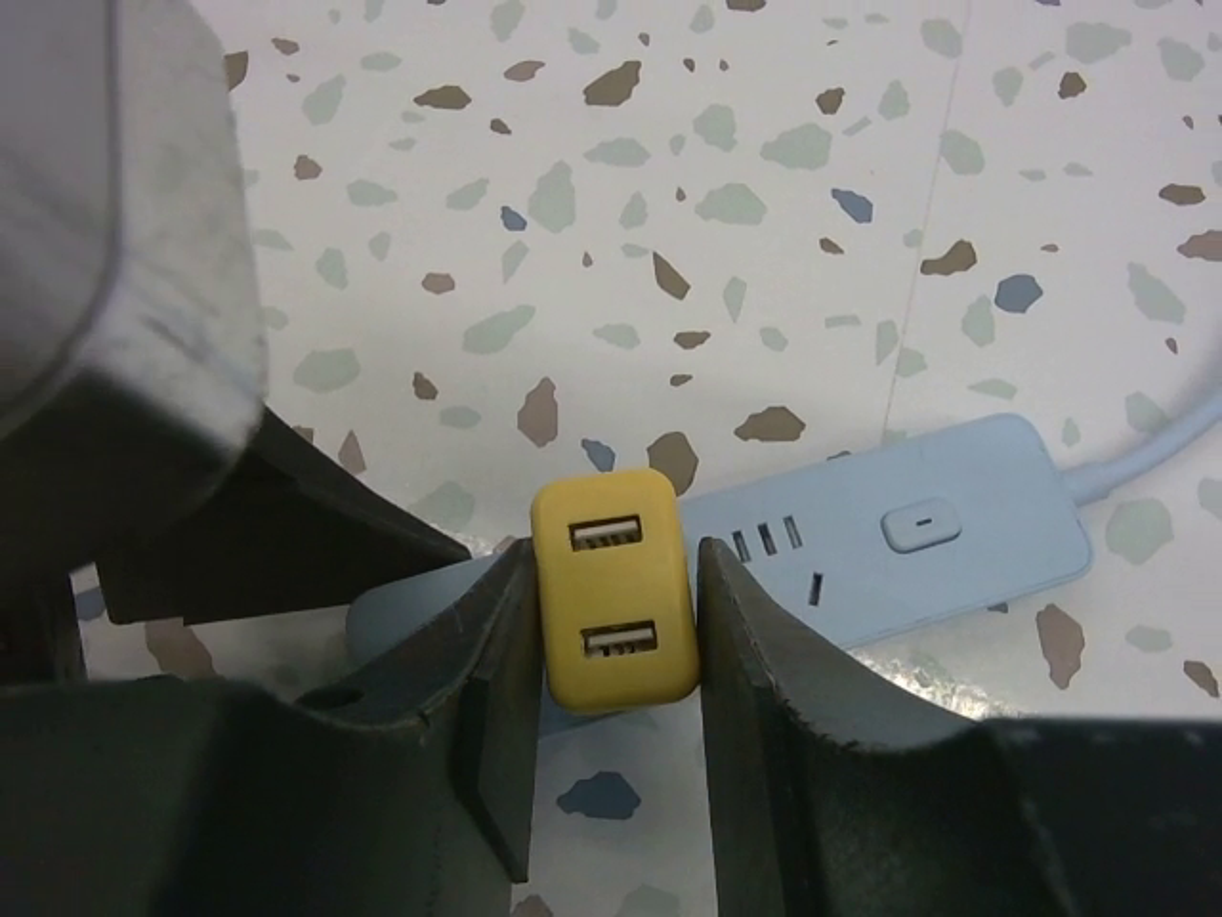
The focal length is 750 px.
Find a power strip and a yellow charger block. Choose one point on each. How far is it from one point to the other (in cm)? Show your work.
Power strip: pixel (881, 543), depth ≈ 16.1 cm
Yellow charger block: pixel (608, 533), depth ≈ 13.0 cm
Difference in the image plane ≈ 5.8 cm
Depth difference = 16.1 - 13.0 = 3.1 cm
Distance = √(difference in the image plane² + depth difference²) = √(5.8² + 3.1²) = 6.6 cm
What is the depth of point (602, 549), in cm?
12.9
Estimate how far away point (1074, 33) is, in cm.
22.8
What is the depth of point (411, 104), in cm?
22.3
